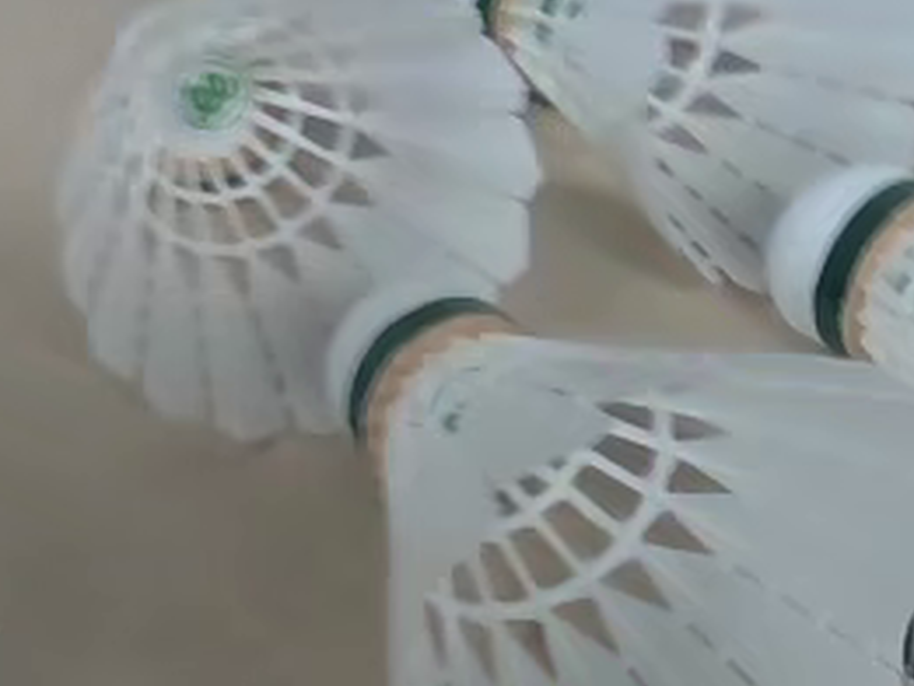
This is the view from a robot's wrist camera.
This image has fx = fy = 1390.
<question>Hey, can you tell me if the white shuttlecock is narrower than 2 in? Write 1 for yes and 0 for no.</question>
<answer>0</answer>
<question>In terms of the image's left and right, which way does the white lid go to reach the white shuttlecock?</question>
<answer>left</answer>
